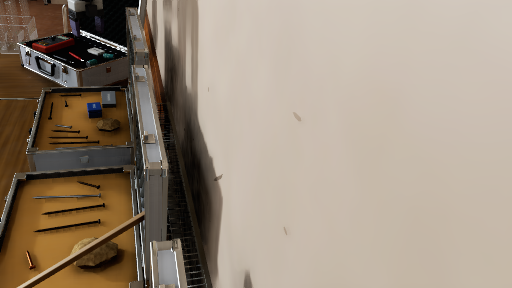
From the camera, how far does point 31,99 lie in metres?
1.681

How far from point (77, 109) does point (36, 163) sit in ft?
1.042

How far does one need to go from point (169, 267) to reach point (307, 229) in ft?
0.784

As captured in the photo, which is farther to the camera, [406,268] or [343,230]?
[343,230]

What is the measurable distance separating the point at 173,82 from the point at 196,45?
0.487m

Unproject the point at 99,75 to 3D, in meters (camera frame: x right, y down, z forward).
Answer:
(-0.703, -0.308, 1.801)

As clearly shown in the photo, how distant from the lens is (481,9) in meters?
0.164

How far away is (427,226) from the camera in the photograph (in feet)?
0.660

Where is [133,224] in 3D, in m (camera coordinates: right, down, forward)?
(-0.228, 0.150, 0.746)

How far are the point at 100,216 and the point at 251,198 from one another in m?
0.663

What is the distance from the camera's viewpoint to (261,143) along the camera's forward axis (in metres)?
0.452

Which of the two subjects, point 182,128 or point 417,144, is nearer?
point 417,144

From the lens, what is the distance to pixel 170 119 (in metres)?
1.344

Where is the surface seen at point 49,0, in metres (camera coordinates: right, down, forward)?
(-1.425, -0.990, 2.766)

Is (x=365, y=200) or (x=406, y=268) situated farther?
(x=365, y=200)

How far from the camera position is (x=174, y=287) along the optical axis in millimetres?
478

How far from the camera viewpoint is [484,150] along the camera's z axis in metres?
0.166

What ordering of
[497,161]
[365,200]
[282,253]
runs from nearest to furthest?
[497,161] < [365,200] < [282,253]

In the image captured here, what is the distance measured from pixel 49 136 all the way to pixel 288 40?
116.9 centimetres

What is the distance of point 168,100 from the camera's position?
1503mm

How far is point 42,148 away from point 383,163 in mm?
1244

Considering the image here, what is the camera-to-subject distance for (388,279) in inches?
9.25

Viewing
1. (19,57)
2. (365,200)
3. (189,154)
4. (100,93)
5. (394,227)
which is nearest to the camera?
(394,227)
